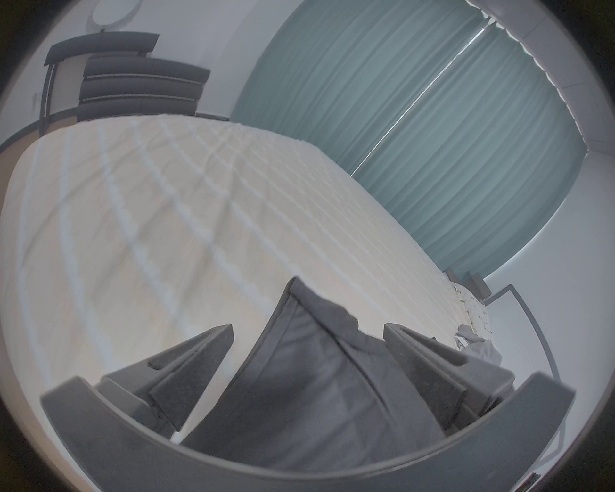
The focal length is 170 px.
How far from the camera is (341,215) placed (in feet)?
1.626

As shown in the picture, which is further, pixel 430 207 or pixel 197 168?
pixel 430 207

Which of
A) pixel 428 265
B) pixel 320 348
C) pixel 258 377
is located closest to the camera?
pixel 258 377

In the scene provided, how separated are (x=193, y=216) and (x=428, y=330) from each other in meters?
0.604

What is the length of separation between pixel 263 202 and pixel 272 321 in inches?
8.64

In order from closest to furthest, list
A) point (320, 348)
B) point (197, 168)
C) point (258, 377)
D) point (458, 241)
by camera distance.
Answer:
point (258, 377) → point (320, 348) → point (197, 168) → point (458, 241)

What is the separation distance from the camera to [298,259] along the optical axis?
0.269 meters

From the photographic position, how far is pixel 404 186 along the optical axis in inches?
49.66

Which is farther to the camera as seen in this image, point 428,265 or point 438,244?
point 438,244

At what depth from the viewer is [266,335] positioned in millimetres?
163

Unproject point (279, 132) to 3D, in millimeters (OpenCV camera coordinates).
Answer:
(-282, -1193, 1521)

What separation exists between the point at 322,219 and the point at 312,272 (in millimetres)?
176

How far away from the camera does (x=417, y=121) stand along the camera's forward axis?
3.254ft

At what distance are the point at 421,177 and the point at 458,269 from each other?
103.1 cm

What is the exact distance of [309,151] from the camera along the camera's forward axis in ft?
2.841

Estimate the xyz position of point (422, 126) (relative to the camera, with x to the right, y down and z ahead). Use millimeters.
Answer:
(939, -977, 994)

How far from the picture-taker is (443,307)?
23.04 inches

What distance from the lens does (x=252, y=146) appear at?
0.472 metres

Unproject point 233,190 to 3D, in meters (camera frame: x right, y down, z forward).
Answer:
(-0.132, -0.102, 0.280)

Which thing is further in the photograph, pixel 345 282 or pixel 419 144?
pixel 419 144

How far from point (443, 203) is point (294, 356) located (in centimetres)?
164.6

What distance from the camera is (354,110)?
116.1 cm

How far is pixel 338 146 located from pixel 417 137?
68.6 centimetres
